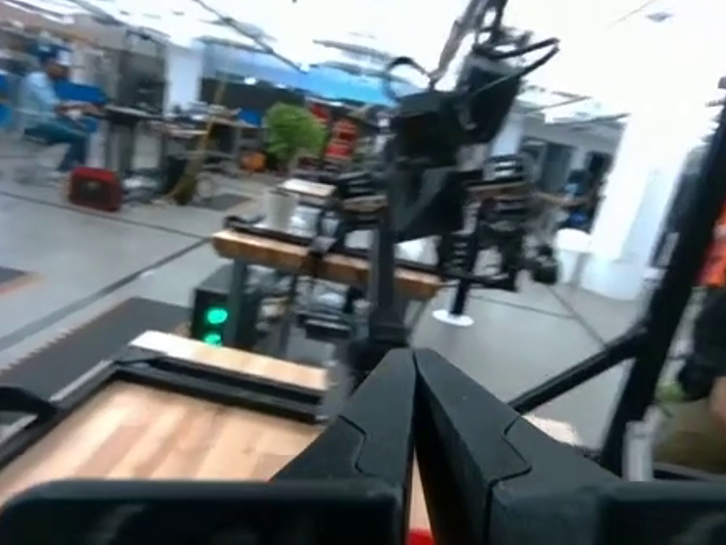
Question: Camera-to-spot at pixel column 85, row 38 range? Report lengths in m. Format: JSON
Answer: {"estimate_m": 5.00}

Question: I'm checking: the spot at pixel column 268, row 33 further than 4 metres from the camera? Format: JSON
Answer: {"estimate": true}

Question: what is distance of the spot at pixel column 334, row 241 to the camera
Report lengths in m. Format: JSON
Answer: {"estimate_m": 1.87}

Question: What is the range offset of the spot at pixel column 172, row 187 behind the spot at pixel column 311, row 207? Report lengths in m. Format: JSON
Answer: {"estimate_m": 3.30}

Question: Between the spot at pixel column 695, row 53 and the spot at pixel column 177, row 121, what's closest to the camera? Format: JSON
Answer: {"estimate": "spot at pixel column 695, row 53"}

